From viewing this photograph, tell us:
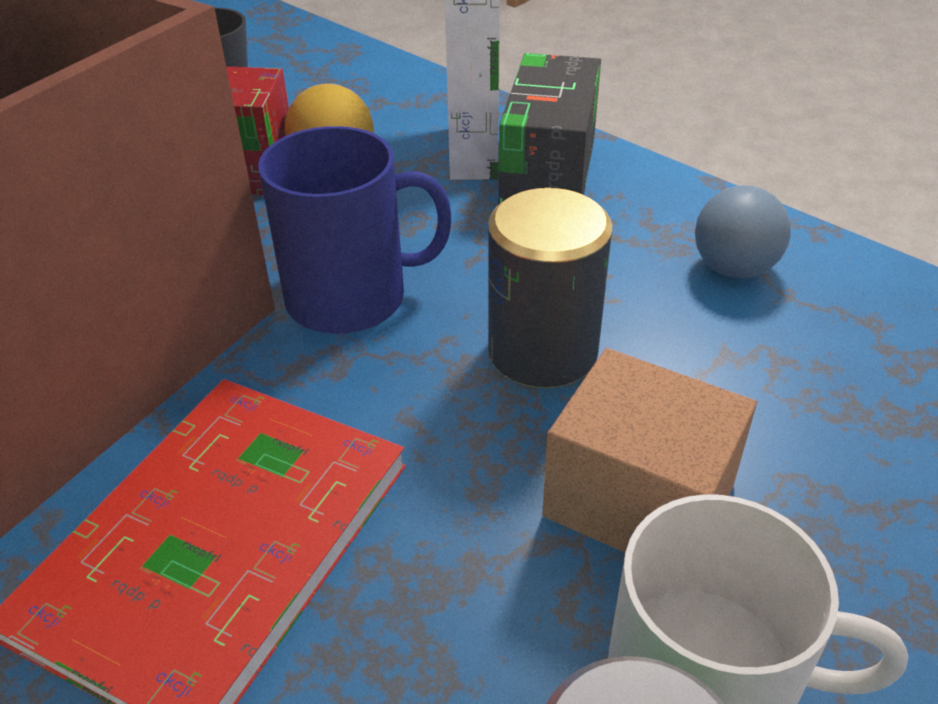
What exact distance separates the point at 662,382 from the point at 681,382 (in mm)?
10

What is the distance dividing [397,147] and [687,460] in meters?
0.471

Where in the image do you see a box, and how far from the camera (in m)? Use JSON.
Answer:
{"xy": [639, 447], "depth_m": 0.468}

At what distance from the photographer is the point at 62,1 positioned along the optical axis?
56.9 centimetres

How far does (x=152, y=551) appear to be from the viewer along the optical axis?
490 millimetres

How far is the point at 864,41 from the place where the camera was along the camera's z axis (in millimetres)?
2799

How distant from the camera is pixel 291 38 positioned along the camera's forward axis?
3.285 feet

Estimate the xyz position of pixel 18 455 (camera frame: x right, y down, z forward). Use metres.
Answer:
(-0.248, 0.057, 0.509)

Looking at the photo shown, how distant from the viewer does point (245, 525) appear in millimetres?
502

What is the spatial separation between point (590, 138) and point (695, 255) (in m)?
0.137

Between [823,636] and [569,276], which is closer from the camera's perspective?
[823,636]

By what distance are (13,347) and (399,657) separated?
0.256 meters

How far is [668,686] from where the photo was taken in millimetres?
333

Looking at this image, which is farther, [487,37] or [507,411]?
[487,37]

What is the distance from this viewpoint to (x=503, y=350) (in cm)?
58.9

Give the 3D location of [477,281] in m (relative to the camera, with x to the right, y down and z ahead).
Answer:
(0.007, -0.052, 0.685)

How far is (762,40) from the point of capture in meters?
2.816
